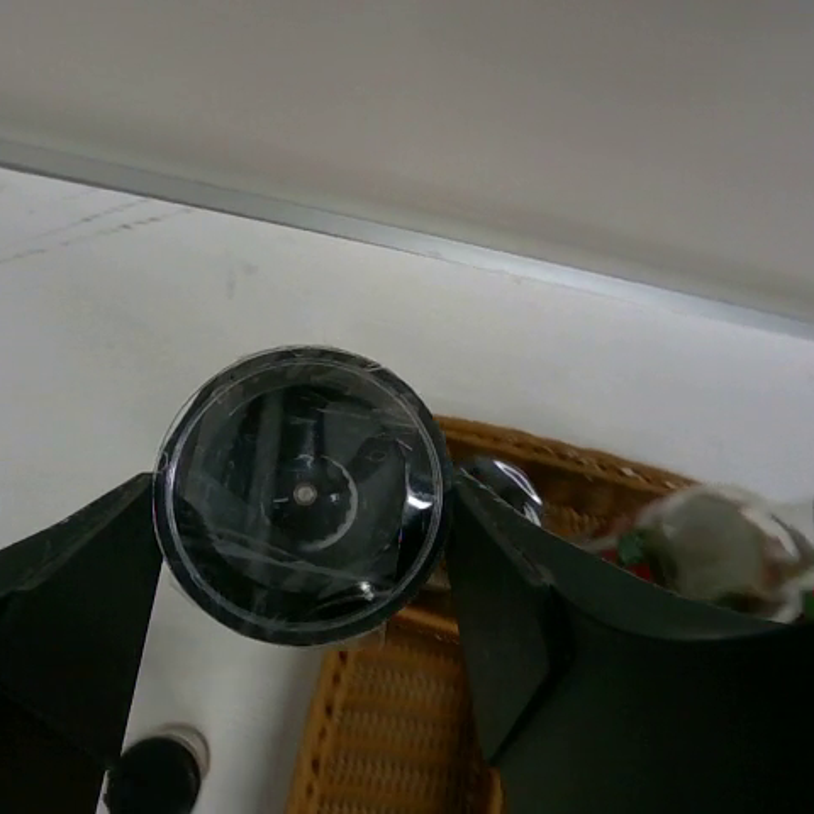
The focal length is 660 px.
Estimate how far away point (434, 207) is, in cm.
54.1
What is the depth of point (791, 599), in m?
0.277
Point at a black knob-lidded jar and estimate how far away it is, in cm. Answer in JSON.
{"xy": [301, 479], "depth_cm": 13.7}
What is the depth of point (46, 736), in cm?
8.5
